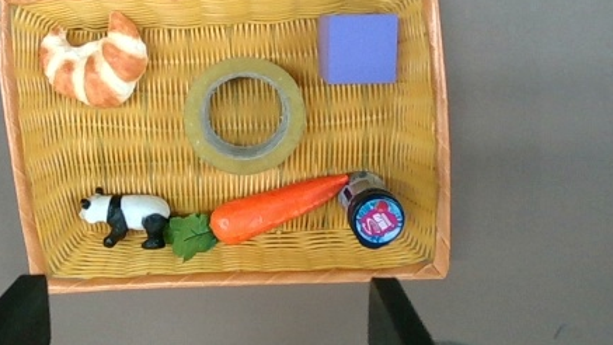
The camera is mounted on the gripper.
Which object is farther from the gripper's fingertips in 3D space, the basket at pixel 386,129 or the purple cube at pixel 358,42?
Answer:
basket
Would a person carrying the basket at pixel 386,129 over to the tape have to move it toward the right or the left side of the photo?
Answer:
left
Answer down or up: on screen, which way is the tape from the purple cube at pixel 358,42?
Answer:
down
